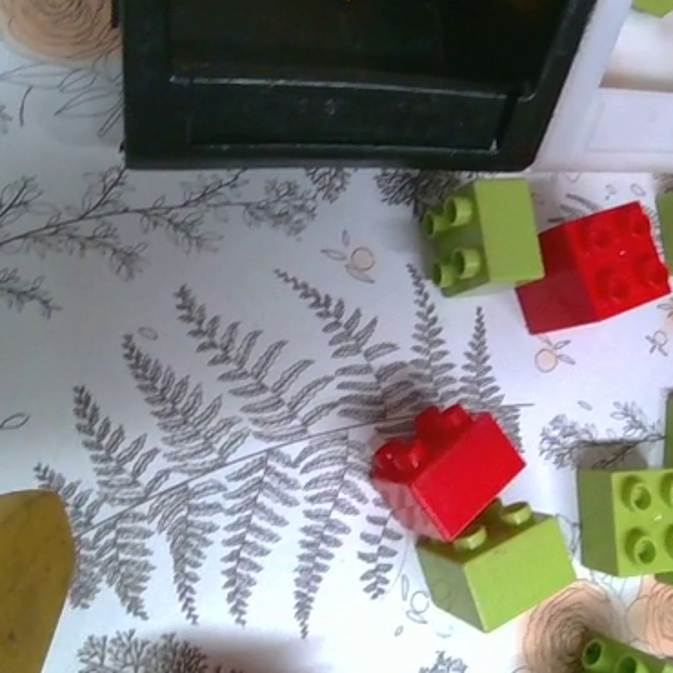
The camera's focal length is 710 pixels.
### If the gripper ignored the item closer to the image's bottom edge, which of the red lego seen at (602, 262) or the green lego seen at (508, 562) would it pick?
the red lego

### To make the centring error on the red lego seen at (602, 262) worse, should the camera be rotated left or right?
left

